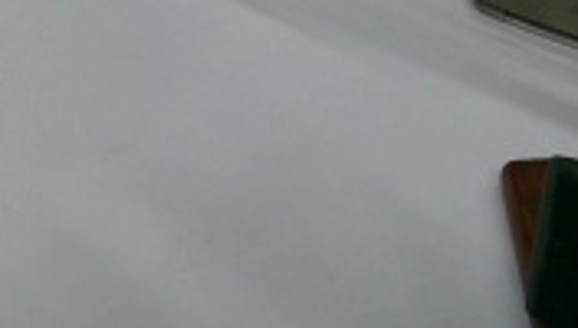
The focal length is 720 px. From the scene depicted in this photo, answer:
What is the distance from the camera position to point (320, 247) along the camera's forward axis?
0.526 ft

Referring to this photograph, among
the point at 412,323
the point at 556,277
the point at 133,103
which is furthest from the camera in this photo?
the point at 133,103

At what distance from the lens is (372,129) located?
0.183 metres

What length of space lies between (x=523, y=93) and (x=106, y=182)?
10.8cm

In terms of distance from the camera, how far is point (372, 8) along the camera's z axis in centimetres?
21.8

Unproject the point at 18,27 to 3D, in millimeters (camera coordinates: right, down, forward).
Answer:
(-87, -44, 217)

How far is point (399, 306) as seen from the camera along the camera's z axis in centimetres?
15.0

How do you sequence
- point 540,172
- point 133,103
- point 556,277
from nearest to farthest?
point 556,277 → point 540,172 → point 133,103

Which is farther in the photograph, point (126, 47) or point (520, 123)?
point (126, 47)

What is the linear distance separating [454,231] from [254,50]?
78 mm

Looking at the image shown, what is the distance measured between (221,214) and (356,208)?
3.1 centimetres

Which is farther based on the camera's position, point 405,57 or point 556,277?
point 405,57

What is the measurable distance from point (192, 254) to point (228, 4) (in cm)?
9.3

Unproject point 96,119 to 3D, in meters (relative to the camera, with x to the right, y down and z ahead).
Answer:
(-0.052, -0.012, 0.188)

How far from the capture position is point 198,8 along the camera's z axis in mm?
220

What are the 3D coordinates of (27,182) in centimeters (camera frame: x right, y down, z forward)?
(-6.6, 0.5, 17.4)

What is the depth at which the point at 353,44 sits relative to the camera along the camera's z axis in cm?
20.7

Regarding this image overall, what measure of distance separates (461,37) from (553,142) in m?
0.043

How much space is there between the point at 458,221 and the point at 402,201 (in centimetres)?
1.2

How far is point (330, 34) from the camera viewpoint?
210 mm

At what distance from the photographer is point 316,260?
158 mm

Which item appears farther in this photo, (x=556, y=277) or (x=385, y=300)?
(x=385, y=300)

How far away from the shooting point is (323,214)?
6.54 inches
